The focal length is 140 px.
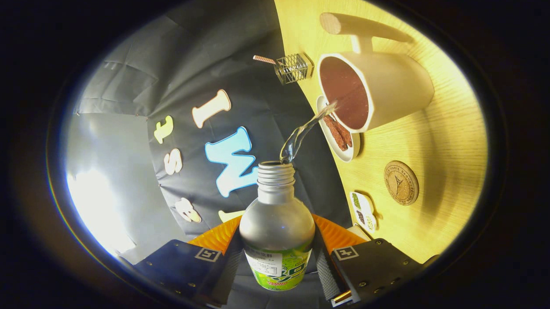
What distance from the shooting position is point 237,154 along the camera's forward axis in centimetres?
69.8

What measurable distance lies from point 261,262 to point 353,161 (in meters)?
0.361

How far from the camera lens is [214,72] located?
71.8 cm

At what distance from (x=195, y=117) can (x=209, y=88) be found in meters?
0.226

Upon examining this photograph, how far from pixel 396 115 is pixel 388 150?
0.148m

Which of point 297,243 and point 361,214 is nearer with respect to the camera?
point 297,243

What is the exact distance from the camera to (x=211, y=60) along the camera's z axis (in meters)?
0.666

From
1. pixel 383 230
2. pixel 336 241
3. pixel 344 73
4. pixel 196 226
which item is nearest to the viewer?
pixel 336 241

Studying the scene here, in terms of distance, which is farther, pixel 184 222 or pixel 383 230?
pixel 184 222

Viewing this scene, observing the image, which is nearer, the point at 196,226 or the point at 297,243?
the point at 297,243

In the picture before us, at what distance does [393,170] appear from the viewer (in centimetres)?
17.7

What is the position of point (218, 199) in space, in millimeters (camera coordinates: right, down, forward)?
(-324, 291, 743)

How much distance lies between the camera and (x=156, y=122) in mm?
875

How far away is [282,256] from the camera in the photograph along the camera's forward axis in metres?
0.084

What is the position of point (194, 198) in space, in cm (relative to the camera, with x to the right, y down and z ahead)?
(-52.5, 32.2, 79.0)

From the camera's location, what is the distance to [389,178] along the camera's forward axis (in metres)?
0.192

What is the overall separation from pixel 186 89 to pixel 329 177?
1108mm

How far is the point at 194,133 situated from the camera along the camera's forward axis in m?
0.771

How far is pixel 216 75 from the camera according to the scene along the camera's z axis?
0.721 metres

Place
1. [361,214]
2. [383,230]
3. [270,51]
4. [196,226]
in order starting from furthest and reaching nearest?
[196,226] > [270,51] > [361,214] > [383,230]

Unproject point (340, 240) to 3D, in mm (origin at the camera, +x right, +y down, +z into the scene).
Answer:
(47, 71, 79)

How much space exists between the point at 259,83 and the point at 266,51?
0.912ft

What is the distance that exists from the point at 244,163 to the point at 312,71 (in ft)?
1.777
